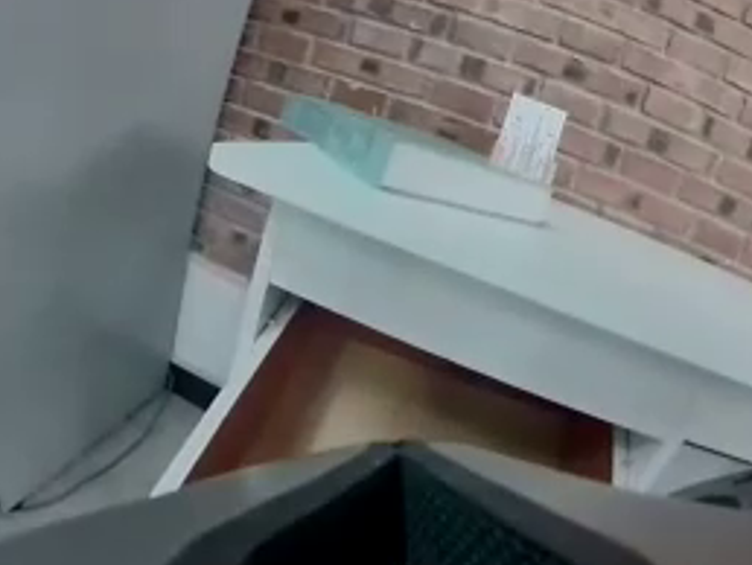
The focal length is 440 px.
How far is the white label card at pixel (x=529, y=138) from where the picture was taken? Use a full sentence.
The range from the camera to the white label card at pixel (x=529, y=138) is 0.642 meters.
